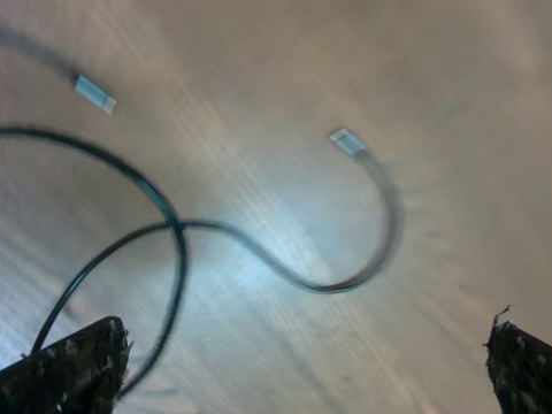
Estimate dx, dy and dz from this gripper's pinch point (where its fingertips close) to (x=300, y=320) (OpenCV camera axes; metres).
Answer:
(0.015, 0.070, 0.247)

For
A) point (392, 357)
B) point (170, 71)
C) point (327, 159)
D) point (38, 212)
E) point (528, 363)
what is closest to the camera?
point (528, 363)

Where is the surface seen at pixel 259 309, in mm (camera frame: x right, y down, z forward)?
(-14, 90, 330)

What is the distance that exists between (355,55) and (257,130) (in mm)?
124

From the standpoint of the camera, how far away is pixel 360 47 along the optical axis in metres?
0.353

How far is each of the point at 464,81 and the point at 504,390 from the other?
0.387 m

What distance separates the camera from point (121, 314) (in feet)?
0.984

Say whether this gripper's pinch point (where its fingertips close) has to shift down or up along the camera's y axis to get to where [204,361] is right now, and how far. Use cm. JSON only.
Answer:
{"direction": "down", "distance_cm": 9.6}

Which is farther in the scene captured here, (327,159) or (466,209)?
(466,209)

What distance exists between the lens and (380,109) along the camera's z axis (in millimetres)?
360

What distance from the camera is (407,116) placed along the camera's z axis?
0.370 metres

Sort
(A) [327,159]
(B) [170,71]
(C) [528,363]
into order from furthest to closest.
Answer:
(A) [327,159], (B) [170,71], (C) [528,363]

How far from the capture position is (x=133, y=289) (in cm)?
30.2

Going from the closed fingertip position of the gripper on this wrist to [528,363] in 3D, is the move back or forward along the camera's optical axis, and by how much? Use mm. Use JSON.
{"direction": "back", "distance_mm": 21}

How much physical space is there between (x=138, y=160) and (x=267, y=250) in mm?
127

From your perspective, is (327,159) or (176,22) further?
(327,159)

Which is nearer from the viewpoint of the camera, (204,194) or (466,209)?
(204,194)

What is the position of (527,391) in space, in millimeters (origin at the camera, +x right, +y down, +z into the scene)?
(54, 40, 75)

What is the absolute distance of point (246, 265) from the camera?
0.326 m

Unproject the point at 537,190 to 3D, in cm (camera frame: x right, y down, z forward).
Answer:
(32.1, -2.1, 42.7)

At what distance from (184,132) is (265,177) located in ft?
0.247

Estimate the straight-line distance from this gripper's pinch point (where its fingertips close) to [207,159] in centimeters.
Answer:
24.1

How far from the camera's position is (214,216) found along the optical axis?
318mm

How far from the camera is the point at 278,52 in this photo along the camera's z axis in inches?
12.99

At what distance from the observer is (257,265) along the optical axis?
0.329 metres

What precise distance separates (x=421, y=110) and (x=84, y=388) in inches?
14.74
